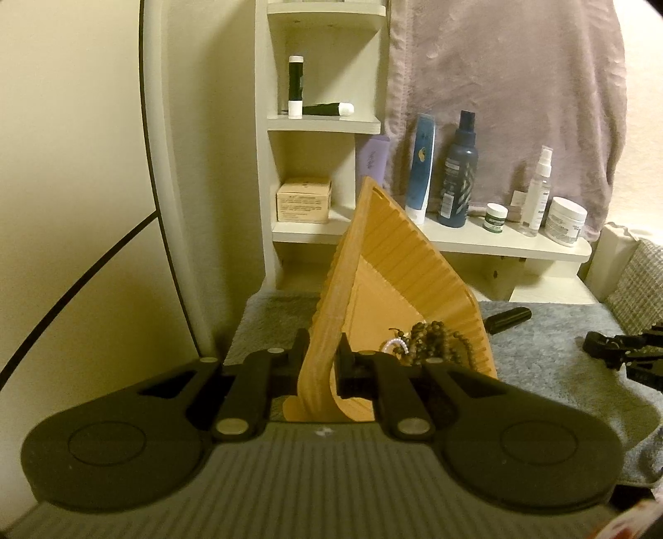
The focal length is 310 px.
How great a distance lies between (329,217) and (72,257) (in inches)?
12.17

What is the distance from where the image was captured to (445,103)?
0.330 meters

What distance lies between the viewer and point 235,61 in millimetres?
339

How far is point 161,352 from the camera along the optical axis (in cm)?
41.8

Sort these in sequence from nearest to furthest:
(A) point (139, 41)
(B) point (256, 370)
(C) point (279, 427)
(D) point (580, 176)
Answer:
(C) point (279, 427), (B) point (256, 370), (A) point (139, 41), (D) point (580, 176)

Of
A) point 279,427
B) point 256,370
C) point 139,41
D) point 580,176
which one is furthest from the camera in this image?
point 580,176

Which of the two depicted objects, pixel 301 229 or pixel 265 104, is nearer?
pixel 265 104

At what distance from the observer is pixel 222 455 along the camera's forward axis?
51mm

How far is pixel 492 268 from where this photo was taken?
1.410ft

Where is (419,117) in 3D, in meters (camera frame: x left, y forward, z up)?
(-0.111, 0.321, 0.175)

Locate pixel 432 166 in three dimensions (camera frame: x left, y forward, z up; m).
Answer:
(-0.139, 0.368, 0.128)

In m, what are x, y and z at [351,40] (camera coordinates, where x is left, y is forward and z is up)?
(-0.032, 0.310, 0.281)

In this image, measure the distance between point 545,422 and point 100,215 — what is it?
392 mm

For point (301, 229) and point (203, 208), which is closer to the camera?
point (301, 229)

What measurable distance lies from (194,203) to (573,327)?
0.616 meters

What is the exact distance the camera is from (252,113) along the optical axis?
37.8cm

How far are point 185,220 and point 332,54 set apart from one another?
335 mm

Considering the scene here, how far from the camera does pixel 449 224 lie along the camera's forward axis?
381 millimetres

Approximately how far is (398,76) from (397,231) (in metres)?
0.199

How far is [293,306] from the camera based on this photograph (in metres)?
0.379

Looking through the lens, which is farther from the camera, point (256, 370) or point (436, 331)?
point (436, 331)

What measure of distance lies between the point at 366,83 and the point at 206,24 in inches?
9.65

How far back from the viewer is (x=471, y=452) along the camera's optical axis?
49 millimetres
